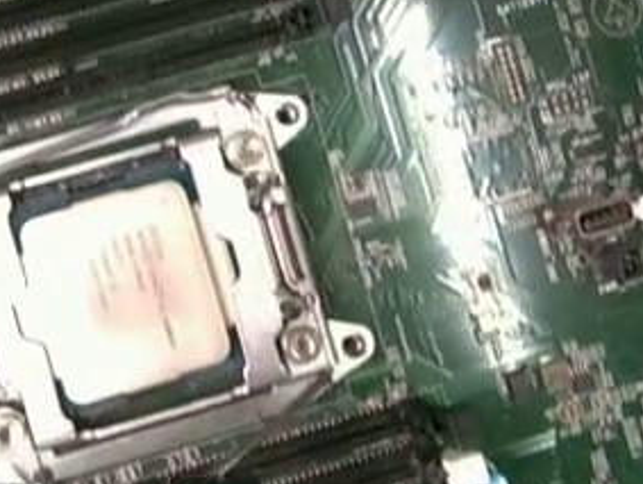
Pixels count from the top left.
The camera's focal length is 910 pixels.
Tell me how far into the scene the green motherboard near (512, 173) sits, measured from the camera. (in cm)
22.5 cm
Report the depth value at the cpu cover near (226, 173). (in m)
0.203 m
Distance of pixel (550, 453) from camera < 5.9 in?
No
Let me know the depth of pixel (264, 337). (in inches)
8.1 in
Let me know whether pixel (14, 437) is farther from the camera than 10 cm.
Yes
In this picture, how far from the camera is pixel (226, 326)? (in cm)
20.4 cm
